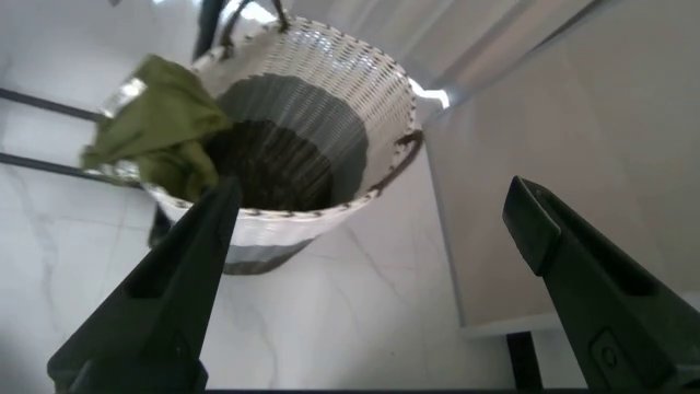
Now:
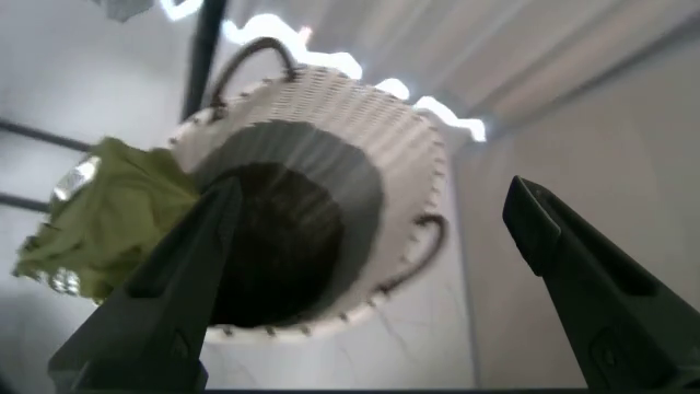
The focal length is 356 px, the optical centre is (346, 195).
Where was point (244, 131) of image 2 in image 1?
[242, 84]
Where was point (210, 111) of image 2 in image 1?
[222, 49]
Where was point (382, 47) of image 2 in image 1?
[352, 23]
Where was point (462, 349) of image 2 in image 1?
[446, 290]
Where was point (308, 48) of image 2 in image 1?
hidden
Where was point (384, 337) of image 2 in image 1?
[376, 280]
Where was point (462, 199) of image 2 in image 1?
[435, 161]
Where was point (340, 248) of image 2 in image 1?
[331, 194]
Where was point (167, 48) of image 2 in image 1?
[154, 29]
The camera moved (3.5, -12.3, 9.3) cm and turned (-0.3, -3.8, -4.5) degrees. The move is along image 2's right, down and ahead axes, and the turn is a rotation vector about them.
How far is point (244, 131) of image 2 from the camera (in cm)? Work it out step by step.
Same point in image 1: (242, 84)
Lens distortion: small
Corrected for the turn = (242, 84) rotated by (0.3, 3.8, 4.5) degrees = (276, 77)
Parallax in y = 77 − 131 = -54 px
Pixels from centre = 77 − 195 = -118 px
Depth = (focal length × move down − pixels from centre × move ahead) ÷ parallax = (356 × (-12.3) − (-118) × 9.3) ÷ (-54) = (-4378.8 − (-1097.4)) ÷ (-54) = -3281.4 ÷ (-54) = 60.8 cm
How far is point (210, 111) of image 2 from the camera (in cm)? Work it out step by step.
Same point in image 1: (222, 49)
Lens distortion: small
Corrected for the turn = (222, 49) rotated by (0.3, 3.8, 4.5) degrees = (259, 41)
Parallax in y = 41 − 111 = -70 px
Pixels from centre = 41 − 195 = -154 px
Depth = (focal length × move down − pixels from centre × move ahead) ÷ parallax = (356 × (-12.3) − (-154) × 9.3) ÷ (-70) = (-4378.8 − (-1432.2)) ÷ (-70) = -2946.6 ÷ (-70) = 42.1 cm
